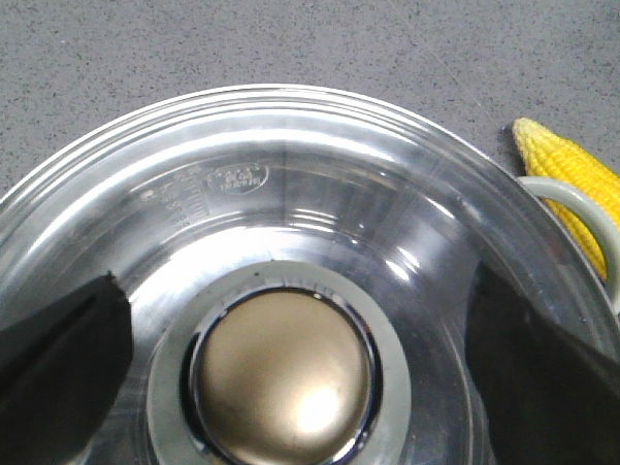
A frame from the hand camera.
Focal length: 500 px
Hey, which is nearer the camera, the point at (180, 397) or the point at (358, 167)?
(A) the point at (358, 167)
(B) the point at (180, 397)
B
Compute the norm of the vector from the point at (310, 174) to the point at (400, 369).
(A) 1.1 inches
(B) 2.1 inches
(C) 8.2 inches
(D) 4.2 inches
D
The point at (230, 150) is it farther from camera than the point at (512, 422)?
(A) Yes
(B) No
A
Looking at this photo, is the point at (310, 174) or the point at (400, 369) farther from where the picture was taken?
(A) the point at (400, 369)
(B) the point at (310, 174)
B
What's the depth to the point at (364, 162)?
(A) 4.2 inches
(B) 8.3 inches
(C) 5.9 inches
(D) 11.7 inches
B
